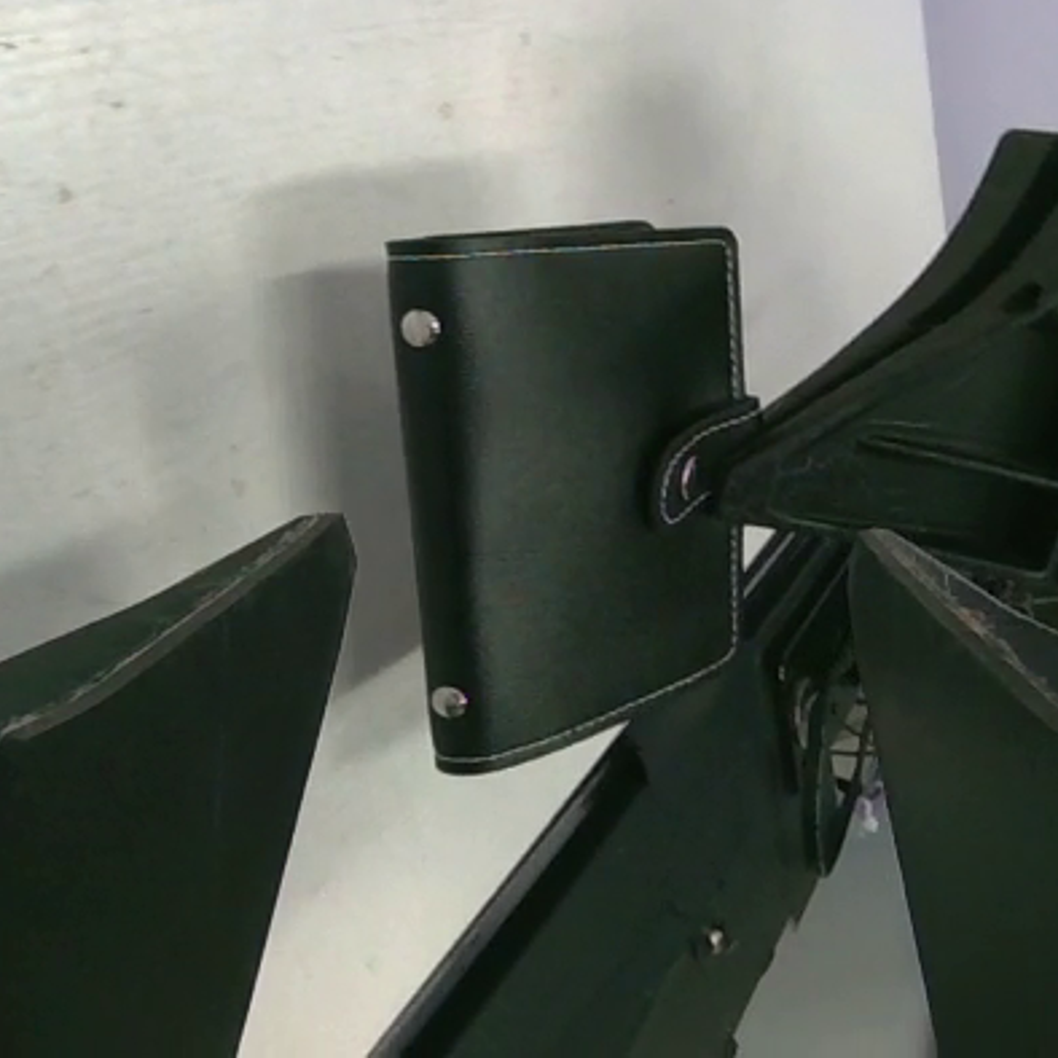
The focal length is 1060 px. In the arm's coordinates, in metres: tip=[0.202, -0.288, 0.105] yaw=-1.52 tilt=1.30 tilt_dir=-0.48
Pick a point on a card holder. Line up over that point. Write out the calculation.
Card holder: pixel (565, 495)
Spot straight below the gripper: (175, 539)
Error right in the picture: about 0.046 m
Error up in the picture: about 0.009 m
Picture right, in the arm's axes = (cos(yaw), sin(yaw)) = (cos(-1.52), sin(-1.52)) = (0.051, -0.999)
Picture up, in the arm's axes = (-sin(yaw), cos(yaw)) = (0.999, 0.051)
Move = error right * picture right + error up * picture up = 0.046 * (0.051, -0.999) + 0.009 * (0.999, 0.051) = (0.011, -0.045) m
Target = tip + move = (0.202, -0.288) + (0.011, -0.045) = (0.213, -0.333) m
Length of the move = sqrt(0.011^2 + (-0.045)^2) = 0.046 m
Lined up already (within 0.02 m)? 0.046 >= 0.02, so no
